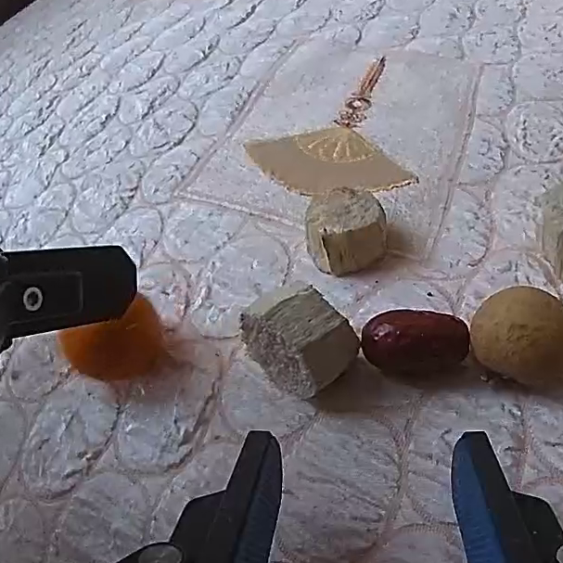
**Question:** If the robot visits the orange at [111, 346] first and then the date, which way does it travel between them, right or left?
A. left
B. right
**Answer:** B.

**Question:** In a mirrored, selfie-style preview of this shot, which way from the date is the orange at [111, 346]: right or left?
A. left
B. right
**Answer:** B.

